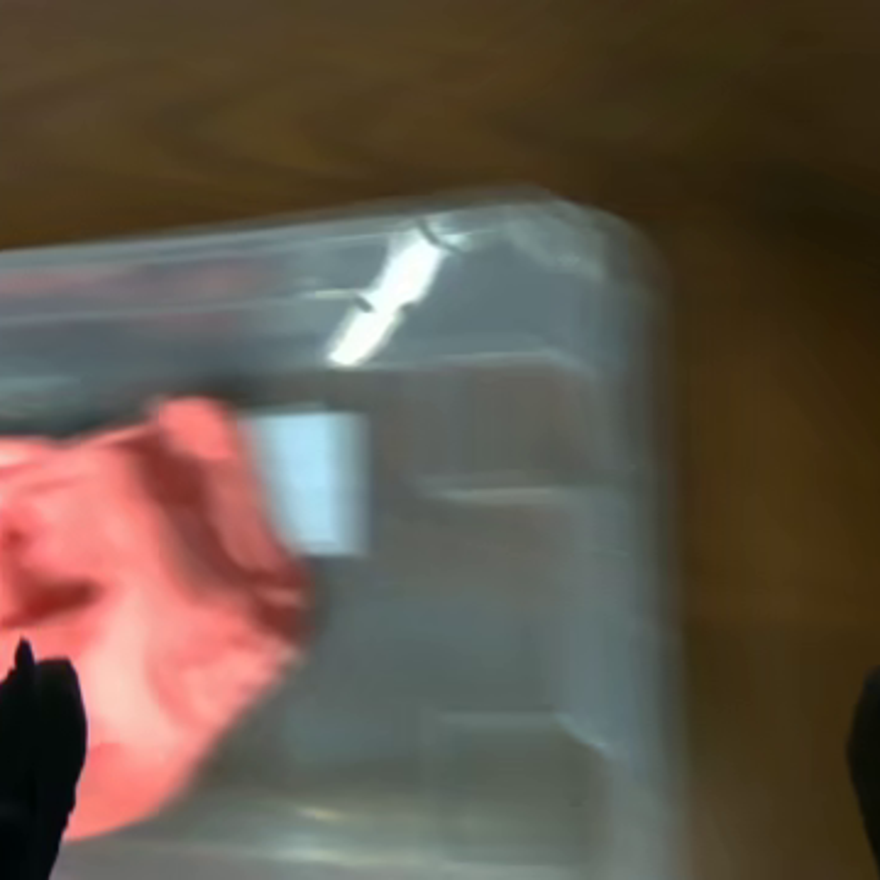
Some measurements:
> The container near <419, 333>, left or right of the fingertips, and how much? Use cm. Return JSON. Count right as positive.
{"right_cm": -2.4}
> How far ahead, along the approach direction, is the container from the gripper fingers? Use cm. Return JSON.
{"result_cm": 30.2}
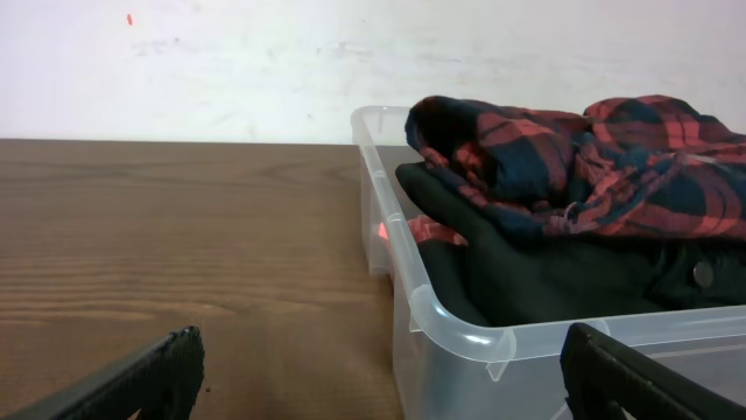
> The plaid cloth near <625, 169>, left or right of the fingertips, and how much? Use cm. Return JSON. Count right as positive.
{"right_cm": 14.1}
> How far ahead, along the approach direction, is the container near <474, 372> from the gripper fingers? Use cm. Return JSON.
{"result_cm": 5.2}
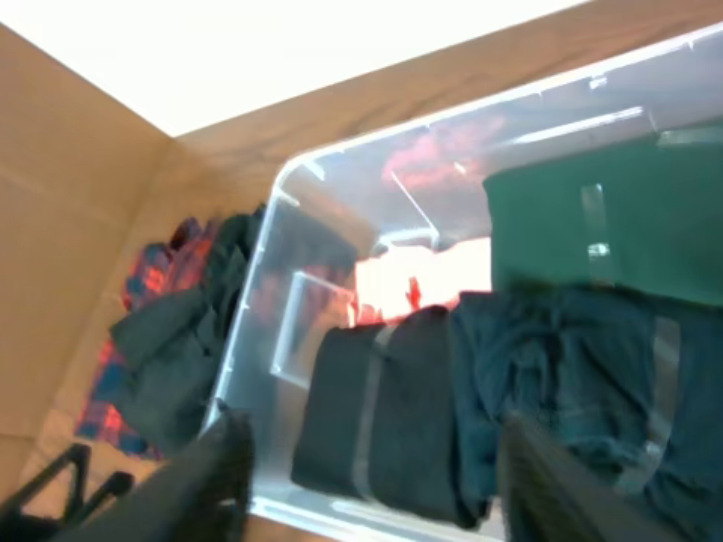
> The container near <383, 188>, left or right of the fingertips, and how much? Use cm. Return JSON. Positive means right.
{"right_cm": 0.3}
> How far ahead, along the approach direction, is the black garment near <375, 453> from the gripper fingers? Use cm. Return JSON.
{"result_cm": 15.3}
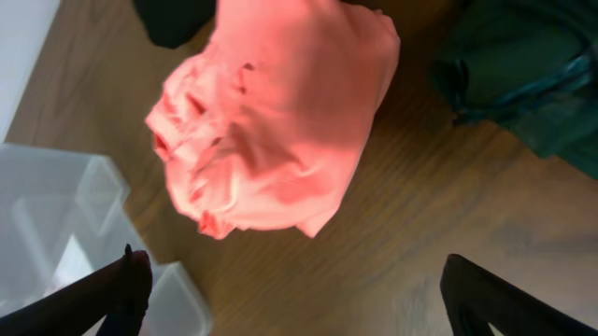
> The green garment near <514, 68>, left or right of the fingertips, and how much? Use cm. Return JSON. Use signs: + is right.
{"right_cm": 9.2}
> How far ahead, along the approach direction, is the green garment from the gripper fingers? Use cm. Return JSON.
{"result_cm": 6.2}
